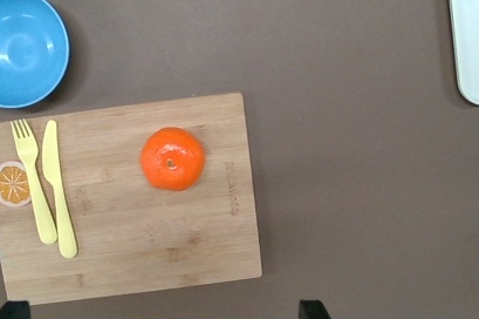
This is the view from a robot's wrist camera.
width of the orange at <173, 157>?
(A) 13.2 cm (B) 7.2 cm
B

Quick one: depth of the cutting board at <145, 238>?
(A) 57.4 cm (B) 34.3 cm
A

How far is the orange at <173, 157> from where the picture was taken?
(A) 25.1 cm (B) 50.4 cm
B

